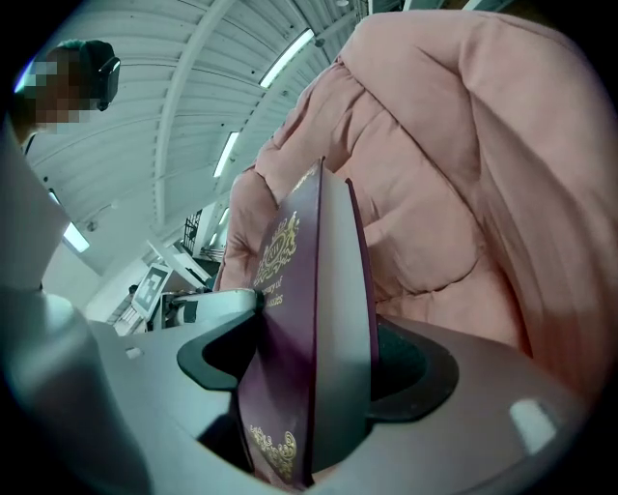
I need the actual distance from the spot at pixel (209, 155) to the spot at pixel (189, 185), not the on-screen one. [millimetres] approximately 899 mm
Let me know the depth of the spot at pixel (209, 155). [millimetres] approximately 2638 mm
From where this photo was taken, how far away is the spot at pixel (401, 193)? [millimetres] approximately 194 mm
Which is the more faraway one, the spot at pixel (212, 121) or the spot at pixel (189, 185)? the spot at pixel (189, 185)
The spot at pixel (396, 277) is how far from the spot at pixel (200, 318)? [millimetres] approximately 252 mm
